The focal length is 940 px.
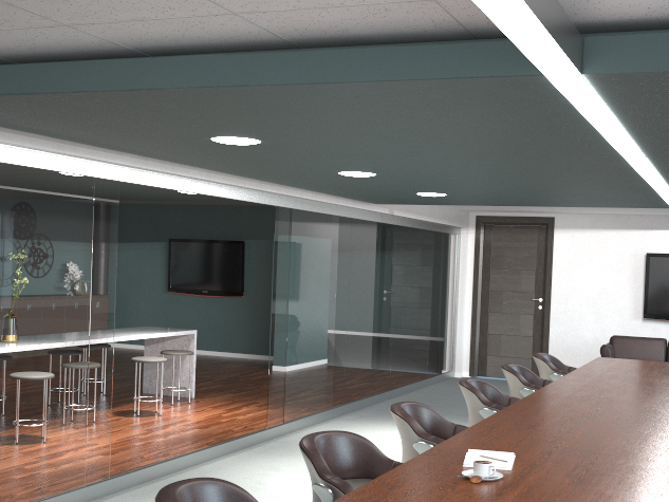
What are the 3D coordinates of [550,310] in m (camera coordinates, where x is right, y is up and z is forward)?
(2.77, -0.76, 11.92)

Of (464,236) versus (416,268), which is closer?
(416,268)

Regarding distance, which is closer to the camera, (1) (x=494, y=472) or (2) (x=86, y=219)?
(1) (x=494, y=472)

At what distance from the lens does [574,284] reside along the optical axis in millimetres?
11808

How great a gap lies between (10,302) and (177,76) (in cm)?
205

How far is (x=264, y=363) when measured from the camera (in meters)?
13.2

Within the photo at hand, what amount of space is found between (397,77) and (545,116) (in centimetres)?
82

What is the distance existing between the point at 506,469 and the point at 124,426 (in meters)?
5.13

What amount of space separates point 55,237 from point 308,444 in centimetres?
227

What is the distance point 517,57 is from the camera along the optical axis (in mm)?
2869

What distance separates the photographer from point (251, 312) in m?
13.7

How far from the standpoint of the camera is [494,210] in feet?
39.2

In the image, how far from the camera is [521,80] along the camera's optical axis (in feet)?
9.60

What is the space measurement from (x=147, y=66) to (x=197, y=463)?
3.76m

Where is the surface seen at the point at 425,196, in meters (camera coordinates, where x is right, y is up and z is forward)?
(0.74, 0.45, 7.65)

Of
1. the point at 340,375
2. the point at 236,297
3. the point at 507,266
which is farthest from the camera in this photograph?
the point at 236,297

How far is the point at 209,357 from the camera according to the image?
44.6 feet

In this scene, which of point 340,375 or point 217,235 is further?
point 217,235

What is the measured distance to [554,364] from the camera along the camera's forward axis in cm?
779

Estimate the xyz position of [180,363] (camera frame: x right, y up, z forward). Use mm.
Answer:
(-1540, -1122, 9387)

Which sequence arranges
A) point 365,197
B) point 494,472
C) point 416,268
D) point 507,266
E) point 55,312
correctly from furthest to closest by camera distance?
point 507,266
point 416,268
point 365,197
point 55,312
point 494,472

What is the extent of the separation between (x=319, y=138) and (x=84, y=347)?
1947 mm

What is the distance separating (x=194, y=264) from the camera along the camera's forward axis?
45.8ft
